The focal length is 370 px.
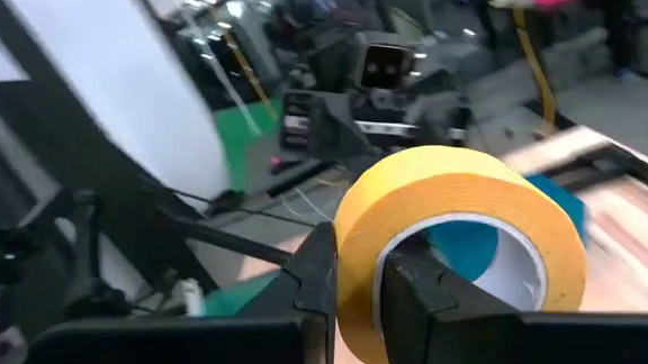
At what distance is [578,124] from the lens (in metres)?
2.237

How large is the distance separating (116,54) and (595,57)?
3.958 meters

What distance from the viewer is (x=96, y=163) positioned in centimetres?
55.5

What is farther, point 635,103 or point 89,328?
point 635,103

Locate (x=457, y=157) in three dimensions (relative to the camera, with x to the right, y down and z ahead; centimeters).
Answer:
(3.3, -0.6, 9.0)

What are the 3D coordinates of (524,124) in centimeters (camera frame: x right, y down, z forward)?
(139.5, -40.3, 251.3)

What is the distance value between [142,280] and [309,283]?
323.6cm

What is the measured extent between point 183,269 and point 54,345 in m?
0.665

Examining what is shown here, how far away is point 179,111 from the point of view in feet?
11.089

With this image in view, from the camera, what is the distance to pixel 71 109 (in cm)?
52.3

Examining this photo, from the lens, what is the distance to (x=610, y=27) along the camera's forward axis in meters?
2.509

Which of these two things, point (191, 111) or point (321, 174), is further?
point (191, 111)

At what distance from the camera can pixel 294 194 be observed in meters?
3.085

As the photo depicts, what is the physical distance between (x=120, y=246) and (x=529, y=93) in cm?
336.4

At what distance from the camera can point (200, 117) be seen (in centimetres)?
349.6

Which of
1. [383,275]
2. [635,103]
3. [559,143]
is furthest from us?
[635,103]

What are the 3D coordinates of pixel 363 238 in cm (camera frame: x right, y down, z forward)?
(0.9, 1.3, 8.5)

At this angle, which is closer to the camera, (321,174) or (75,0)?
(321,174)

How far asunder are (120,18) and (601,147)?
3516 millimetres

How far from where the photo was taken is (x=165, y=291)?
2869mm

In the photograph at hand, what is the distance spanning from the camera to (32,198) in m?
2.289

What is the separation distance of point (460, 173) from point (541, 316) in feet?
0.152

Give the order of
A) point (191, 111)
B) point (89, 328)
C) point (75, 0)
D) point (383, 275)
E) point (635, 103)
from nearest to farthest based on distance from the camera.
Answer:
point (89, 328)
point (383, 275)
point (635, 103)
point (75, 0)
point (191, 111)
